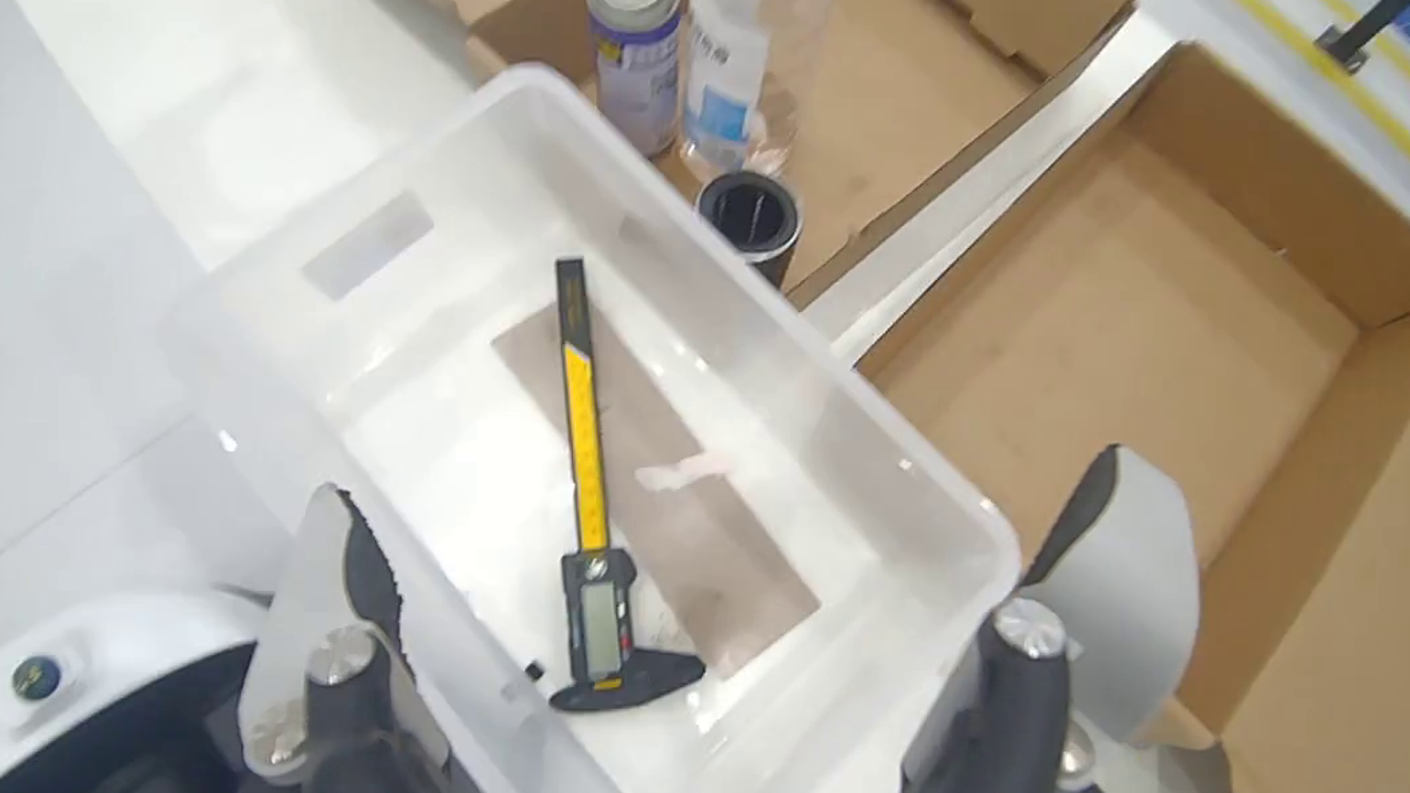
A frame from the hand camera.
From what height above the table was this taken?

It's 32.6cm up.

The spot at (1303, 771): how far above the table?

It's 5.4cm up.

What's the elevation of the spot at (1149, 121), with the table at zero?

Its height is 1.8cm.

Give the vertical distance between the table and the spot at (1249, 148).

It's 4.2cm up.

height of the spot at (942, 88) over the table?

It's 0.0cm up.

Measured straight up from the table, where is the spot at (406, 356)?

It's 0.0cm up.

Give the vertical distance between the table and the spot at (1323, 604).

Its height is 6.6cm.

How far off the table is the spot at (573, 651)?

It's 1.6cm up.

